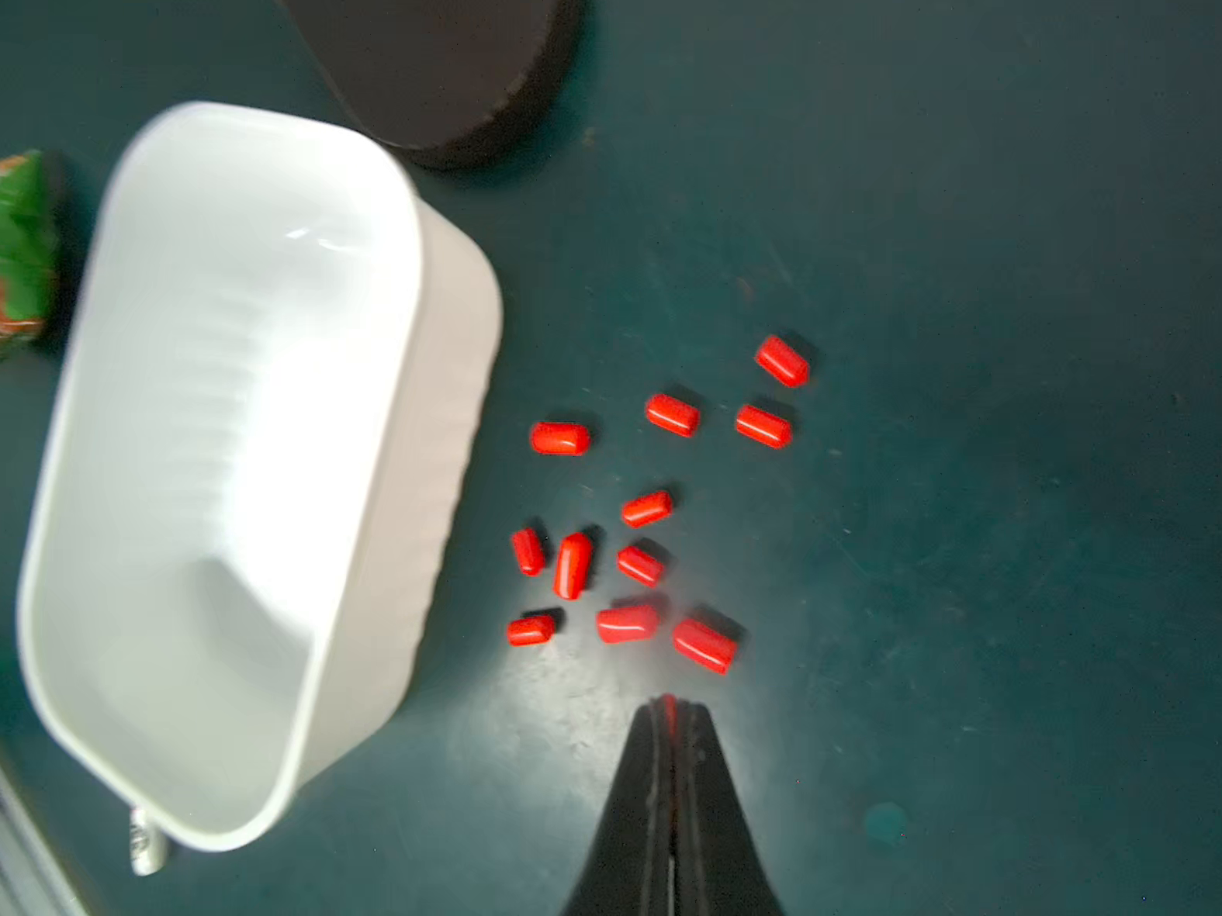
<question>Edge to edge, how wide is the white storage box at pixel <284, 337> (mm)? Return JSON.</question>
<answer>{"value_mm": 184}</answer>
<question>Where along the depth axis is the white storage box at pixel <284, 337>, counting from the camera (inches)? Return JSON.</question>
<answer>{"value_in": 11.1}</answer>
